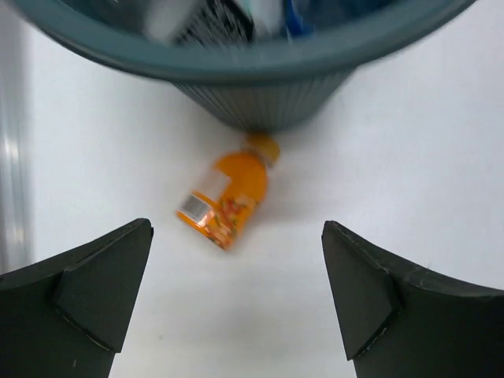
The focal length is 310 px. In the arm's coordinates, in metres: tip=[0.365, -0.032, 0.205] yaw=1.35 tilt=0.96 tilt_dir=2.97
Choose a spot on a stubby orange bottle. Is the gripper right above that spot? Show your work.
Stubby orange bottle: at (228, 193)
Going straight down, the gripper lands at: (255, 220)
Error right in the picture ≈ -0.021 m
Error up in the picture ≈ 0.025 m
Picture right, in the arm's axes = (cos(yaw), sin(yaw)) = (cos(1.35), sin(1.35)) = (0.219, 0.976)
Picture up, in the arm's axes = (-sin(yaw), cos(yaw)) = (-0.976, 0.219)
Move = error right · picture right + error up · picture up = -0.021 · (0.219, 0.976) + 0.025 · (-0.976, 0.219) = (-0.029, -0.015) m
Goal = tip + move = (0.365, -0.032) + (-0.029, -0.015) = (0.336, -0.047) m
Length of the move = √((-0.029)² + (-0.015)²) = 0.033 m
Lined up (within 0.02 m)? 0.033 ≥ 0.02, so no
